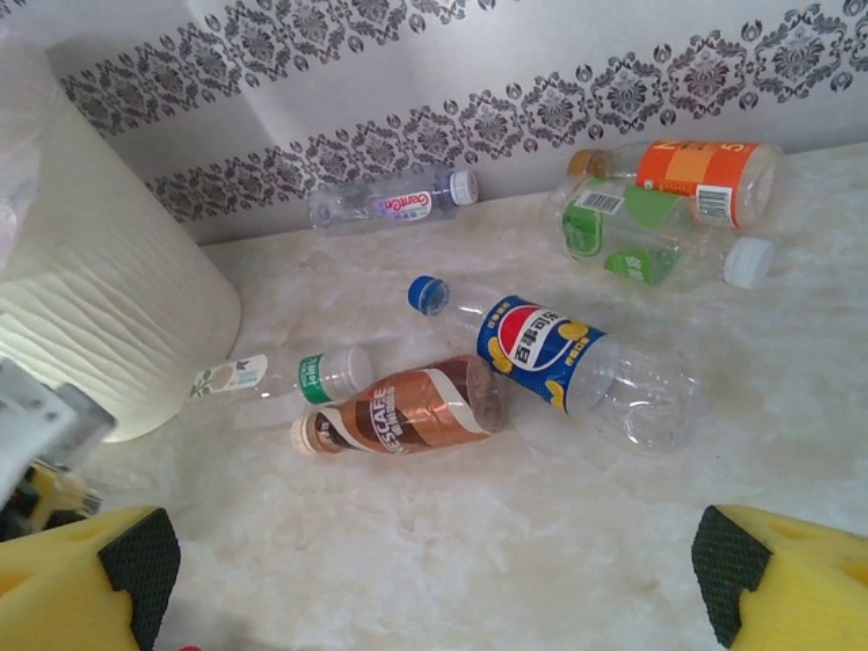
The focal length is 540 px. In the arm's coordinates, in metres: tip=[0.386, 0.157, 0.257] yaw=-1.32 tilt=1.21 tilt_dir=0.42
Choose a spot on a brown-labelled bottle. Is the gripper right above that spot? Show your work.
Brown-labelled bottle: at (406, 414)
Spot straight below the gripper: below the image
Gap right in the image ≈ -0.099 m
Gap up in the image ≈ 0.157 m
Image right, in the arm's axes = (cos(yaw), sin(yaw)) = (cos(-1.32), sin(-1.32)) = (0.248, -0.969)
Image up, in the arm's axes = (-sin(yaw), cos(yaw)) = (0.969, 0.248)
Move = gap right · image right + gap up · image up = -0.099 · (0.248, -0.969) + 0.157 · (0.969, 0.248) = (0.128, 0.135) m
New position = tip + move = (0.386, 0.157) + (0.128, 0.135) = (0.514, 0.292) m
Distance to move = √(0.128² + 0.135²) = 0.186 m
Lined up (within 0.02 m)? 0.186 ≥ 0.02, so no
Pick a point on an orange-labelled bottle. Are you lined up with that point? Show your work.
Orange-labelled bottle: at (691, 176)
Spot straight below the gripper: below the image
Gap right in the image ≈ 0.121 m
Gap up in the image ≈ 0.296 m
Image right, in the arm's axes = (cos(yaw), sin(yaw)) = (cos(-1.32), sin(-1.32)) = (0.248, -0.969)
Image up, in the arm's axes = (-sin(yaw), cos(yaw)) = (0.969, 0.248)
Move = gap right · image right + gap up · image up = 0.121 · (0.248, -0.969) + 0.296 · (0.969, 0.248) = (0.317, -0.044) m
New position = tip + move = (0.386, 0.157) + (0.317, -0.044) = (0.703, 0.113) m
Distance to move = √(0.317² + (-0.044)²) = 0.320 m
Lined up (within 0.02 m)? 0.320 ≥ 0.02, so no
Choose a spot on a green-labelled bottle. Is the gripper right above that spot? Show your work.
Green-labelled bottle: at (624, 224)
Spot straight below the gripper: below the image
Gap right in the image ≈ 0.068 m
Gap up in the image ≈ 0.270 m
Image right, in the arm's axes = (cos(yaw), sin(yaw)) = (cos(-1.32), sin(-1.32)) = (0.248, -0.969)
Image up, in the arm's axes = (-sin(yaw), cos(yaw)) = (0.969, 0.248)
Move = gap right · image right + gap up · image up = 0.068 · (0.248, -0.969) + 0.270 · (0.969, 0.248) = (0.278, 0.001) m
New position = tip + move = (0.386, 0.157) + (0.278, 0.001) = (0.664, 0.158) m
Distance to move = √(0.278² + 0.001²) = 0.278 m
Lined up (within 0.02 m)? 0.278 ≥ 0.02, so no
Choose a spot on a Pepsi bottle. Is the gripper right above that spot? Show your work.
Pepsi bottle: at (544, 346)
Spot straight below the gripper: below the image
Gap right in the image ≈ -0.003 m
Gap up in the image ≈ 0.179 m
Image right, in the arm's axes = (cos(yaw), sin(yaw)) = (cos(-1.32), sin(-1.32)) = (0.248, -0.969)
Image up, in the arm's axes = (-sin(yaw), cos(yaw)) = (0.969, 0.248)
Move = gap right · image right + gap up · image up = -0.003 · (0.248, -0.969) + 0.179 · (0.969, 0.248) = (0.173, 0.047) m
New position = tip + move = (0.386, 0.157) + (0.173, 0.047) = (0.559, 0.204) m
Distance to move = √(0.173² + 0.047²) = 0.179 m
Lined up (within 0.02 m)? 0.179 ≥ 0.02, so no
